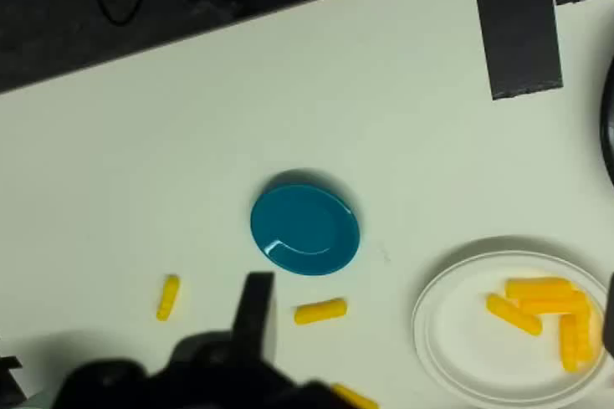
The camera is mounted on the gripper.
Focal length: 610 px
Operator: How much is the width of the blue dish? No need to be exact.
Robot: Approx. 100 millimeters.
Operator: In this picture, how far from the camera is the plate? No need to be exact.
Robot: Approx. 581 millimeters.
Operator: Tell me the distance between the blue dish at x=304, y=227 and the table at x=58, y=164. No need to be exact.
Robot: Approx. 242 millimeters.
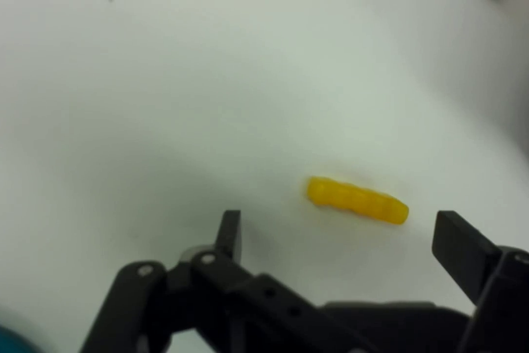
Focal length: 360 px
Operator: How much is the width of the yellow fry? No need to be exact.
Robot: Approx. 13 millimeters.
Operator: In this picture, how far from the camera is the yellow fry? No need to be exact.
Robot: Approx. 181 millimeters.
